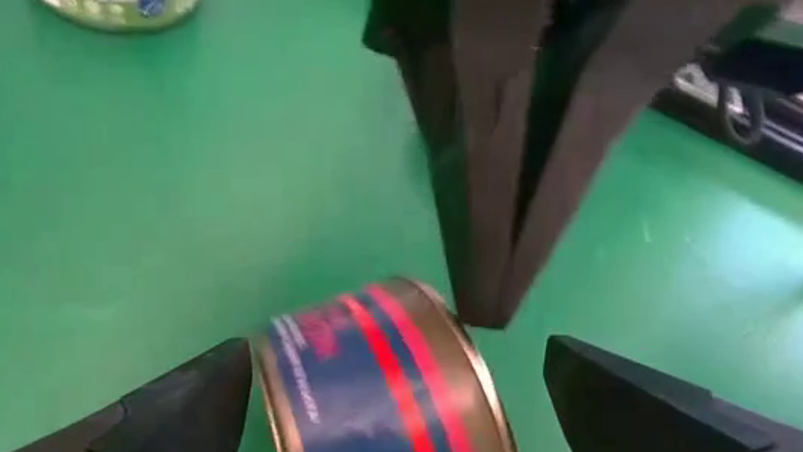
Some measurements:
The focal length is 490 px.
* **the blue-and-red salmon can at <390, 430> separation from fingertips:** 2.3 centimetres
